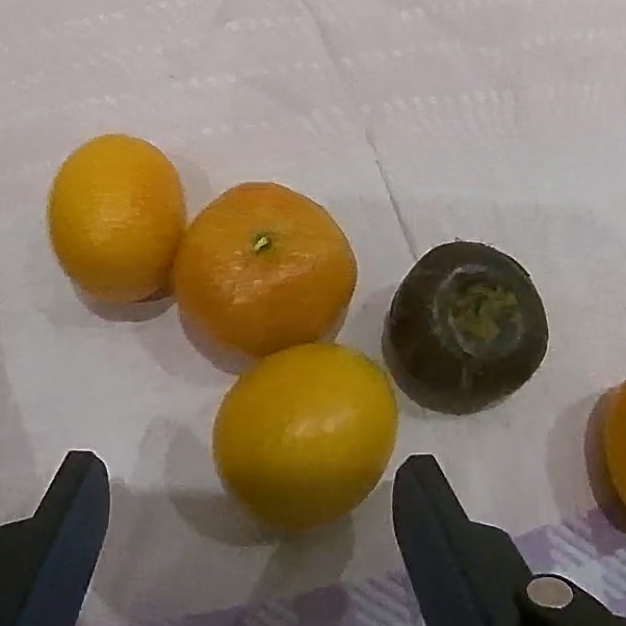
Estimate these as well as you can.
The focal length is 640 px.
Prompt: If I want to set a napkin beside the orange at [265, 268] on the side facing the dark brown fruit at [467, 315], which side of the orange at [265, 268] is that in the image, right or left?
Response: right

Prompt: After mirroring the image left-to-right, would the dark brown fruit at [467, 315] sit to the right or left of the orange at [265, 268]?
Response: left

